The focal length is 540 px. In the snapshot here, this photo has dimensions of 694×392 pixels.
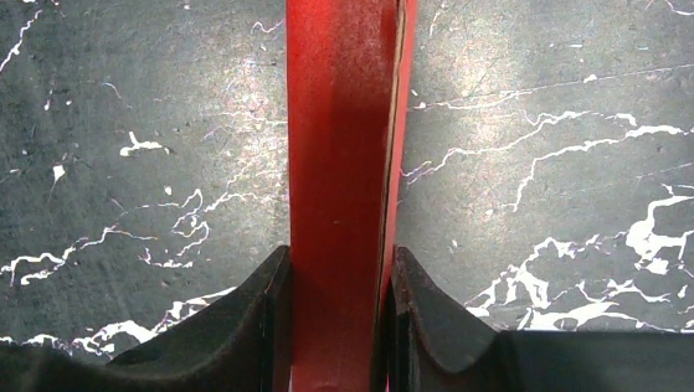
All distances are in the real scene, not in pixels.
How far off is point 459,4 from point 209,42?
0.288ft

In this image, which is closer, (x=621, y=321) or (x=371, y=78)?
(x=371, y=78)

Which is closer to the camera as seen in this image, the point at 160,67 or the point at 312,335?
the point at 312,335

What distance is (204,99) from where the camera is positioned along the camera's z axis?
0.197 meters

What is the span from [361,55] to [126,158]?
132 millimetres

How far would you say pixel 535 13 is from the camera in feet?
0.584

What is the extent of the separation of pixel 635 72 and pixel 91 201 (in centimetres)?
20.6

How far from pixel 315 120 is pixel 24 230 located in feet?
0.539

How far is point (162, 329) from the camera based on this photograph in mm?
228

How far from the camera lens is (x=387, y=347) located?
13.1cm

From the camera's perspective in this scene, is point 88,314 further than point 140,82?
Yes

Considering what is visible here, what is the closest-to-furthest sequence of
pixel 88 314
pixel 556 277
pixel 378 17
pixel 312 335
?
1. pixel 378 17
2. pixel 312 335
3. pixel 556 277
4. pixel 88 314

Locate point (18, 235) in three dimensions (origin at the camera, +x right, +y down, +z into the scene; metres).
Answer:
(-0.131, 0.016, 0.220)

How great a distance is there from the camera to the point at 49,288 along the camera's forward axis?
0.743ft

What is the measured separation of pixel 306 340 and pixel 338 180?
4.0 cm

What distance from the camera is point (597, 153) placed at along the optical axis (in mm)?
190

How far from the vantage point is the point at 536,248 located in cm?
20.3

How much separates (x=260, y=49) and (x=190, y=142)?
0.044 meters

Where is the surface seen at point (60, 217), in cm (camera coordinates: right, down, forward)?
(-11.3, 0.9, 21.6)

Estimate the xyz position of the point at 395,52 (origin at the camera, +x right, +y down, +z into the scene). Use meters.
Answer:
(0.010, -0.029, 0.107)

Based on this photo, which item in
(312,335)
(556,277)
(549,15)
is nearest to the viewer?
(312,335)

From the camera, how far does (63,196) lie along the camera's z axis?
21.3 cm

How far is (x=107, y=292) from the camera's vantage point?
0.224 m
